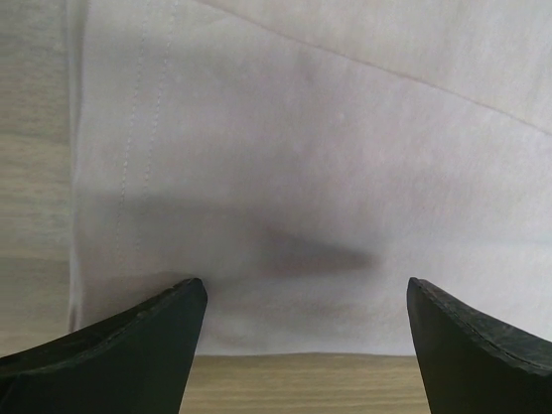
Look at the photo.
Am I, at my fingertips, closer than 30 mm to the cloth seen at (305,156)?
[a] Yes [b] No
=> [b] No
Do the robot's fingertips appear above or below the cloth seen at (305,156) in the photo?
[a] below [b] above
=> [a] below
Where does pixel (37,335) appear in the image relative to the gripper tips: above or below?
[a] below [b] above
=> [a] below
